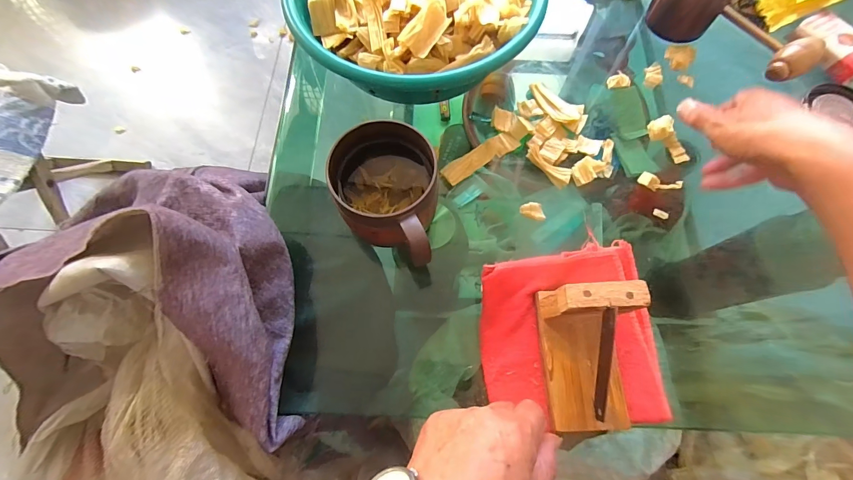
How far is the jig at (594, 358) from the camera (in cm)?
28.0
